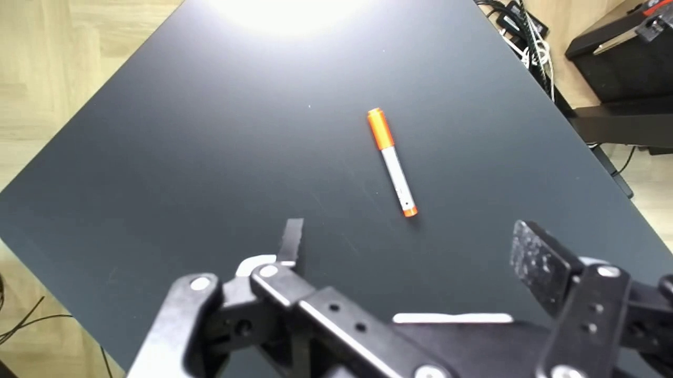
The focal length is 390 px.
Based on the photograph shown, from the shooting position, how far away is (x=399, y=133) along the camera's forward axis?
482 mm

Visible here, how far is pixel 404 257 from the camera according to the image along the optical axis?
510mm

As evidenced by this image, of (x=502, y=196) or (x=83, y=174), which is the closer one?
(x=502, y=196)

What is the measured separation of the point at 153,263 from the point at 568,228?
0.557 meters

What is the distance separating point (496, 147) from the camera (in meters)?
0.473

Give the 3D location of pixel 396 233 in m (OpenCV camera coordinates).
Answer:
(0.076, 0.057, 0.505)

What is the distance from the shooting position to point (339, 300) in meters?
0.094

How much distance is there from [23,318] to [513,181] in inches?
75.86

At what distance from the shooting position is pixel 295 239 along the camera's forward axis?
0.142 meters

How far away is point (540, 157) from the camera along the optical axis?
18.46 inches

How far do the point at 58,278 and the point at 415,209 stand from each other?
53.1 cm

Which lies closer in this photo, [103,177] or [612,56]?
[103,177]

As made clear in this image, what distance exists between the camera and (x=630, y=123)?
2.994 ft

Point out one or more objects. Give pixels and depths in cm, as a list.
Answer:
- orange marker [391, 163]: 47.1 cm
- dark tabletop [210, 173]: 51.8 cm

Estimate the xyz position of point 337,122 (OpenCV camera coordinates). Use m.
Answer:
(-0.001, -0.087, 0.488)

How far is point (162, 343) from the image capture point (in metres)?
0.086

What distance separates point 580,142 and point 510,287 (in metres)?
0.200

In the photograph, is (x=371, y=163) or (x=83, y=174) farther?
(x=83, y=174)
